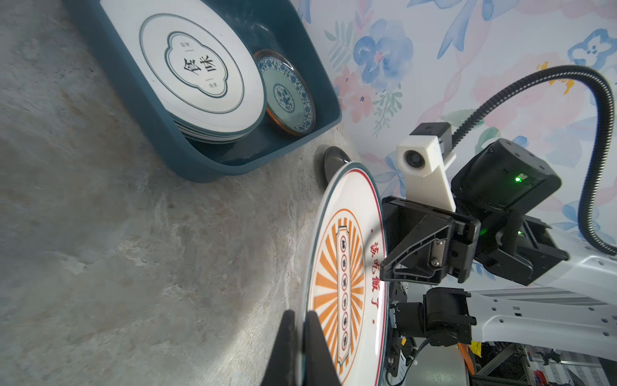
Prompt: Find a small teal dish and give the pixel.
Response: x=288, y=97

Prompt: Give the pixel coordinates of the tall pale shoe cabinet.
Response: tall pale shoe cabinet not visible

